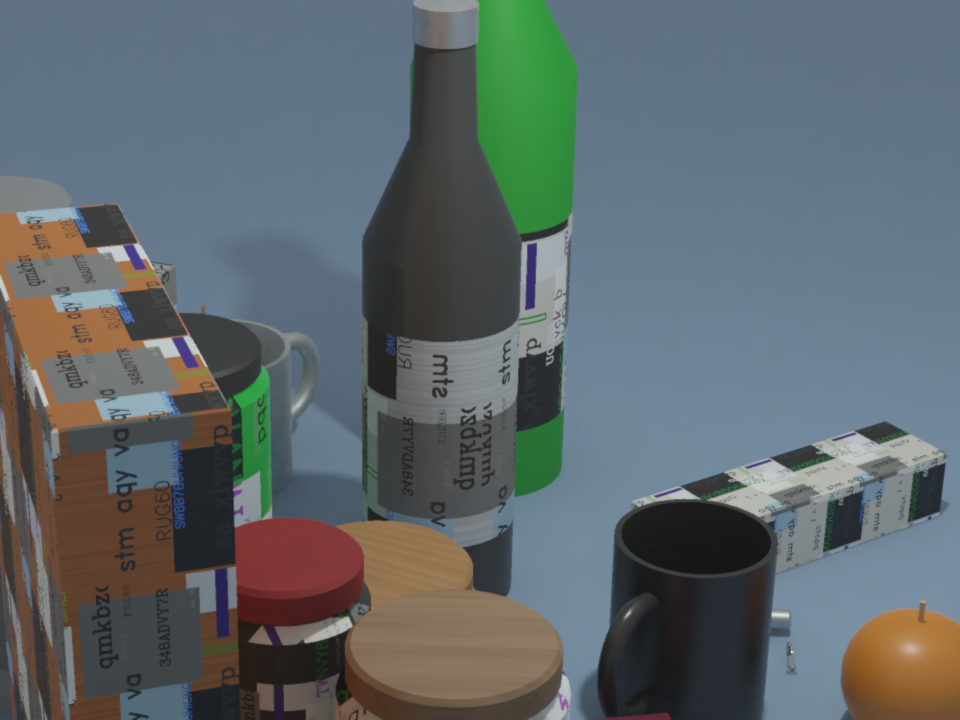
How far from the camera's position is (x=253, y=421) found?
1035mm

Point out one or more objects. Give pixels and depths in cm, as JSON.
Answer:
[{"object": "jar", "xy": [295, 615], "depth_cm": 79.1}, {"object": "mug", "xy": [689, 618], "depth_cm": 93.7}]

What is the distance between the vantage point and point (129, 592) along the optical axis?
0.660m

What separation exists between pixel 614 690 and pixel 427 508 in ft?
0.516

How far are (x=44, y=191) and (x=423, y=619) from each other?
526 mm

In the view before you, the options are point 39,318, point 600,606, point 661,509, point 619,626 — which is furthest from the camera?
point 600,606

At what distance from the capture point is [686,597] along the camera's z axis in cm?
93.3

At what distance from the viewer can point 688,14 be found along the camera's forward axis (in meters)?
2.116

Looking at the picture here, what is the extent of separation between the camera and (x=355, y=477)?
1201mm

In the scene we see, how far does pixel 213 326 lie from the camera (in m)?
1.063

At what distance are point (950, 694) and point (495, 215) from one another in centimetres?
29.7

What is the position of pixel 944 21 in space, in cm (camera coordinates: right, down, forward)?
(45.6, -33.2, 211.2)

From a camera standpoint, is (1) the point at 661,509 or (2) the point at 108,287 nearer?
(2) the point at 108,287

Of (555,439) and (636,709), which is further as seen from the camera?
(555,439)

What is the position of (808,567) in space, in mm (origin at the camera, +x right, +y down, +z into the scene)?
(171, 108, 1119)

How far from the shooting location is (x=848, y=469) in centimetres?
113.7

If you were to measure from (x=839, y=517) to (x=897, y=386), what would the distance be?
0.224 metres

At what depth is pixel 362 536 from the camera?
3.080 ft
